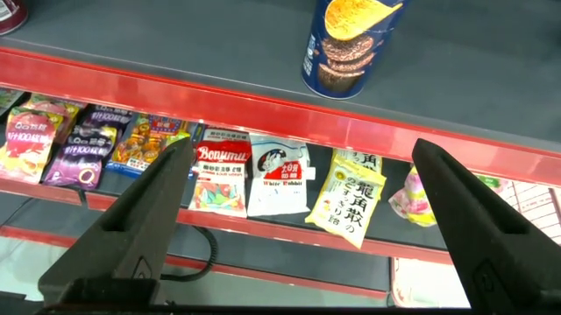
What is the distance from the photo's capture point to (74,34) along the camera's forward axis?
28.5 cm

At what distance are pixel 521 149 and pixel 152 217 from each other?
1.146ft

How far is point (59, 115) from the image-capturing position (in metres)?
0.672

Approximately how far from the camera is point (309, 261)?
0.975m

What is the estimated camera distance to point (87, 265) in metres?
0.068

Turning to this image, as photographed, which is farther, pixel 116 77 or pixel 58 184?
pixel 58 184

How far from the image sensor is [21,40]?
0.892ft

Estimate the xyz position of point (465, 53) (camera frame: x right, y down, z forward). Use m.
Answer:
(0.217, -0.126, 0.342)

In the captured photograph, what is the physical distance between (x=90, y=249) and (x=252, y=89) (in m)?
0.230

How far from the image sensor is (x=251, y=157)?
0.678 meters

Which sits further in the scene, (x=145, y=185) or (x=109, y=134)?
(x=109, y=134)

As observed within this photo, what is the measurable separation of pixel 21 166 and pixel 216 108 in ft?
2.016

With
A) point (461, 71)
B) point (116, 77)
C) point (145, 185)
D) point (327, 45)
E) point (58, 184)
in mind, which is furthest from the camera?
point (58, 184)

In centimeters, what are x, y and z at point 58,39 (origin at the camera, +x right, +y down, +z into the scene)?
(-21.5, -11.6, 27.8)

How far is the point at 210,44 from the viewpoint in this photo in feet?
0.996

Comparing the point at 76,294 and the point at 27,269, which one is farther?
the point at 27,269

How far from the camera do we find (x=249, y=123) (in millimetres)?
295

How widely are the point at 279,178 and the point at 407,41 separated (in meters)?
0.402

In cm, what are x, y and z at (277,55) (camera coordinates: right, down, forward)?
(-0.4, -11.0, 30.5)

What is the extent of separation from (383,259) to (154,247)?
1059 millimetres

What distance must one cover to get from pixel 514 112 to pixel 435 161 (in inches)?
10.90

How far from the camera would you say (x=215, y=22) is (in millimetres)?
324

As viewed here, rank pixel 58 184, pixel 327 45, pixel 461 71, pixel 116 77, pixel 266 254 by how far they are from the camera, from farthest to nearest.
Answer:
pixel 266 254 > pixel 58 184 > pixel 461 71 > pixel 116 77 > pixel 327 45
